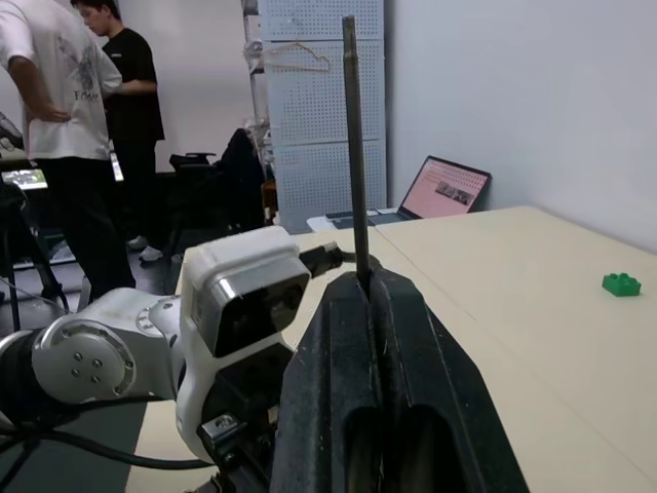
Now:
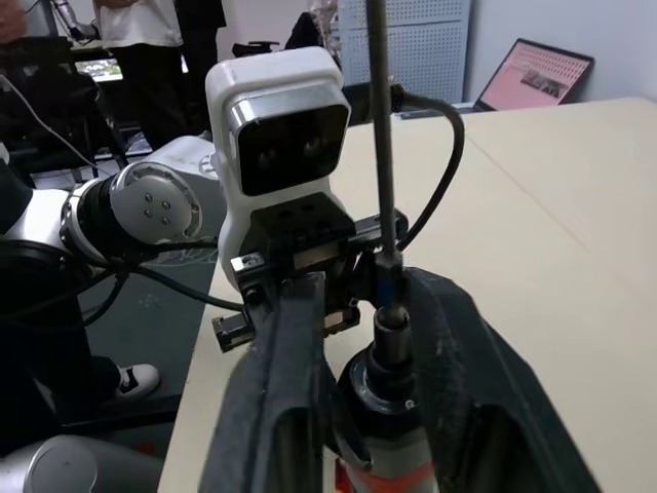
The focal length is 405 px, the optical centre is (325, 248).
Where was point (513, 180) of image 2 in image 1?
[438, 286]
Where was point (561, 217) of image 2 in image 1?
[482, 321]
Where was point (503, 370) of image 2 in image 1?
on the gripper
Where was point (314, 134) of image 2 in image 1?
moved
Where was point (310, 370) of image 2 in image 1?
on the gripper
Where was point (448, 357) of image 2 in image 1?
on the gripper
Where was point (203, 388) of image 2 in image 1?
out of view
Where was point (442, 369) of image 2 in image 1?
on the gripper
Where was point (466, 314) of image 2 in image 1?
on the gripper
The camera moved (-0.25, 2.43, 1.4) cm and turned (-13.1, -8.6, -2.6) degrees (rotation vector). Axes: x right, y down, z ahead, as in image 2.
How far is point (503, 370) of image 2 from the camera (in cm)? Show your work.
Match in image 1: it moves with the camera, so can't triangulate
Depth ≈ 6.4 cm
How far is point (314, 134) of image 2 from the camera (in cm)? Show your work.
Match in image 1: it moved, so can't triangulate
Depth ≈ 13.6 cm
